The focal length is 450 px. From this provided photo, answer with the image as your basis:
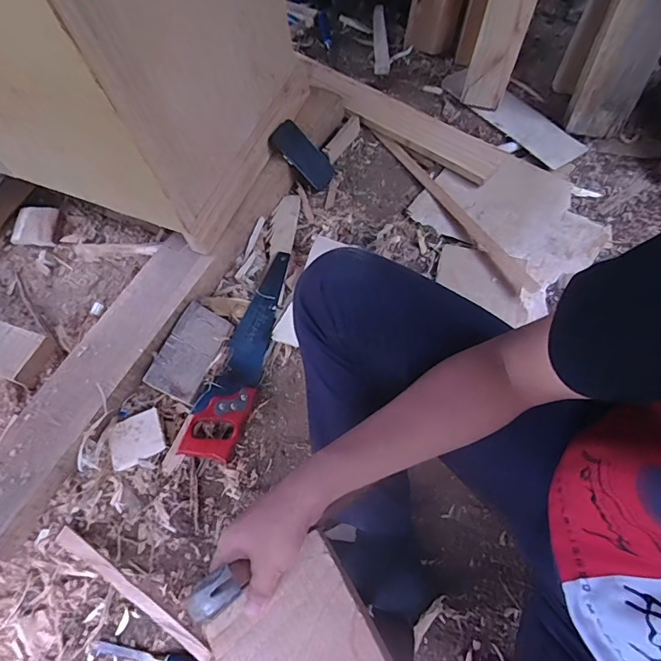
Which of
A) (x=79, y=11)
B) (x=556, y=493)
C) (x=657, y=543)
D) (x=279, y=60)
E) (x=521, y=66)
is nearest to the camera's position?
(x=657, y=543)

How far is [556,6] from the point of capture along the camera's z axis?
126.8 centimetres

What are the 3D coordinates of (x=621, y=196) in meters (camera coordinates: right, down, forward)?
(0.629, -0.289, 0.960)

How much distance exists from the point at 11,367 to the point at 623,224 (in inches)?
48.22

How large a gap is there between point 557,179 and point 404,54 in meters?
0.53

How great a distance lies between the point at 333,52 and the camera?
48.84 inches

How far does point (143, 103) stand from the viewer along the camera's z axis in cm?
62.7

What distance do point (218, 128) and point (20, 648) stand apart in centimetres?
91.1

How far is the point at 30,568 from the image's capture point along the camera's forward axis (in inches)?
29.15

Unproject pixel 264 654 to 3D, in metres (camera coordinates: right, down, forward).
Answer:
(-0.055, 0.274, 0.378)

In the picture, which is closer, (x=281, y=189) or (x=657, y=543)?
(x=657, y=543)

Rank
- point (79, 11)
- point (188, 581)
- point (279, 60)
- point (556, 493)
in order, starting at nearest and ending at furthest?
point (556, 493)
point (79, 11)
point (188, 581)
point (279, 60)

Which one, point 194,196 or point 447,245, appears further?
point 447,245

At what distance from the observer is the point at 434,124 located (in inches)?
41.41

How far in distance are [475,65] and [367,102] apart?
256mm

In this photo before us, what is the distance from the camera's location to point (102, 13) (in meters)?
0.53

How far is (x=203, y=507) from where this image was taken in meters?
0.75

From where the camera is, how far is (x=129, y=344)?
819 millimetres

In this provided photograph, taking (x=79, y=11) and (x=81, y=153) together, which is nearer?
(x=79, y=11)

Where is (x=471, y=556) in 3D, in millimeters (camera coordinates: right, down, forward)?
(216, 345, 676)

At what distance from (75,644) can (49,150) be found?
791mm

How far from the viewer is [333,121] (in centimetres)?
105.5

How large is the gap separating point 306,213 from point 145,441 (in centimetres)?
55.3
